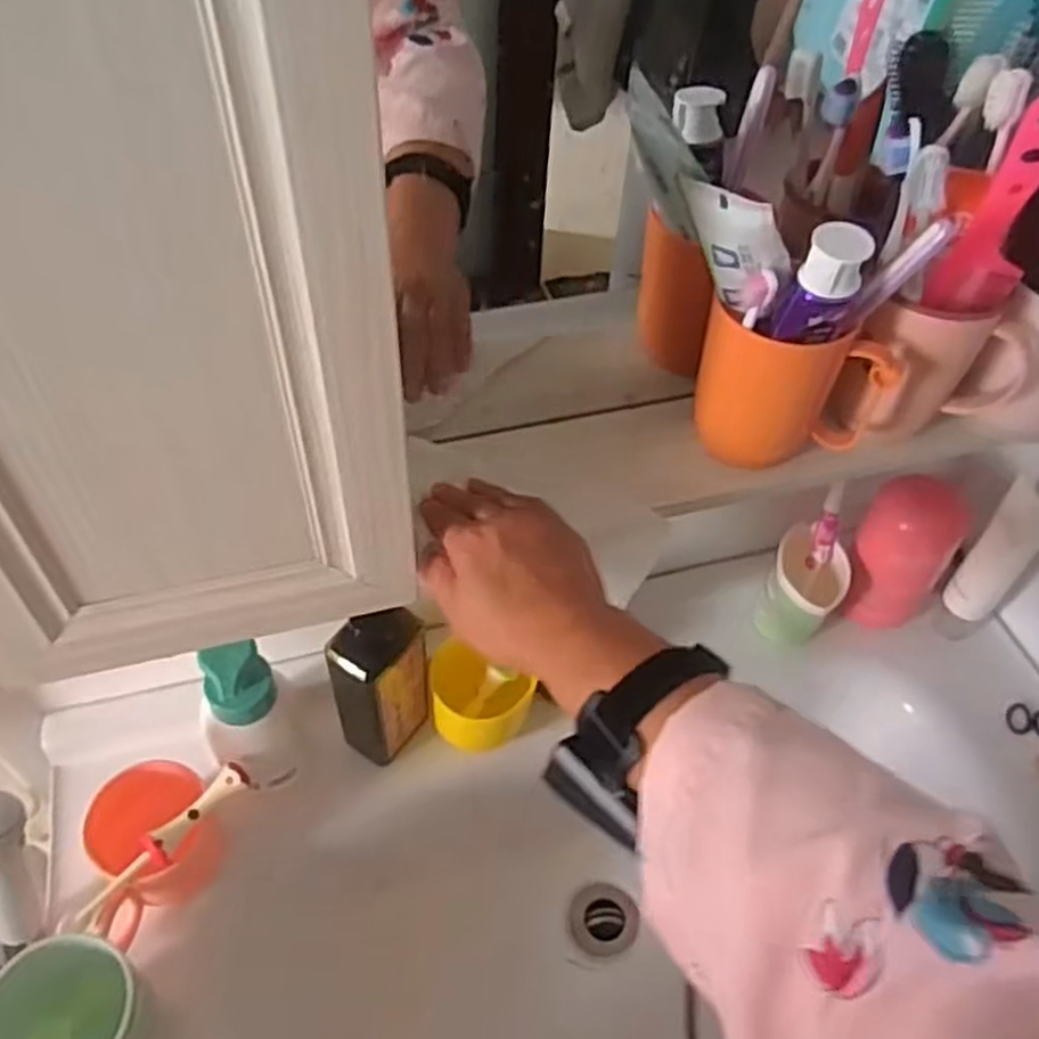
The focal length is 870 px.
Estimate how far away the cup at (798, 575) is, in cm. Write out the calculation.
Opposite edges: (818, 520), (777, 644)
Actual span ≈ 11.2 cm
Apparent span = sqrt((818 - 777)^2 + (644 - 520)^2) = 131 px
Distance = focal length * actual span / apparent span = 870 * 11.2 / 131 = 74.4 cm
